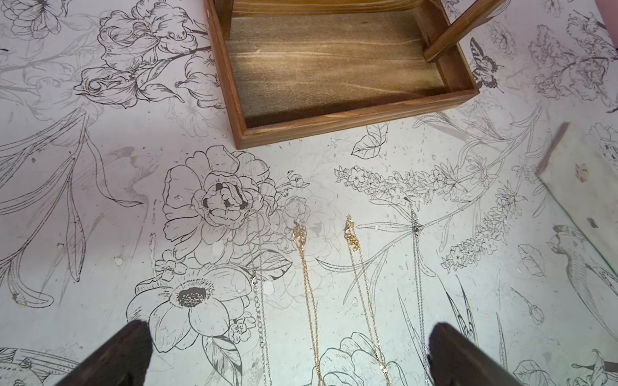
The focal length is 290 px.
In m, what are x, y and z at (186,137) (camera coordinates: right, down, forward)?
(-0.119, -0.050, 0.267)

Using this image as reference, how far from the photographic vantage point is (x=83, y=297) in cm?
21.7

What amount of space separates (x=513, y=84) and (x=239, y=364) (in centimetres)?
51.1

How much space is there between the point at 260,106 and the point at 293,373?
0.240 meters

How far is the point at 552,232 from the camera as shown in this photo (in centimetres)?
40.5

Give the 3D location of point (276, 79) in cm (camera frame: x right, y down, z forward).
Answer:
(-3.7, -11.9, 30.9)

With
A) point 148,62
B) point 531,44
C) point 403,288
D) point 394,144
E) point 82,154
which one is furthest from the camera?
point 531,44

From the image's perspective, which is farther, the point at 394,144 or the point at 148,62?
the point at 394,144

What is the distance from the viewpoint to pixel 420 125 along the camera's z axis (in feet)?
1.208

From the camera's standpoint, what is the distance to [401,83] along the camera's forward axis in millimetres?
368

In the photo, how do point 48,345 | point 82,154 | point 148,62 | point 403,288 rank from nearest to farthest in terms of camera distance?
point 48,345 → point 82,154 → point 148,62 → point 403,288

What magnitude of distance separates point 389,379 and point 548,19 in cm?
61.6

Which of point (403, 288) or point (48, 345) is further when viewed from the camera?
point (403, 288)

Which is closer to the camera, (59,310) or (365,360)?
(59,310)

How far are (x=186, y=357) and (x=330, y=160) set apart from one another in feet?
0.712

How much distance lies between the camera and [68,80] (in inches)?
9.49

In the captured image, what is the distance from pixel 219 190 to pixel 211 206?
1.6 centimetres

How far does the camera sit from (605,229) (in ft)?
1.408

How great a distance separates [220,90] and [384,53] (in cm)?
21.8

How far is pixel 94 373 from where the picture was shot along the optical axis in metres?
0.069

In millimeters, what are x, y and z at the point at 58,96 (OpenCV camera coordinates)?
(-223, -81, 236)

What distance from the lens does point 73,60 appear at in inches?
9.66

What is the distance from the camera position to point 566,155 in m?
0.439
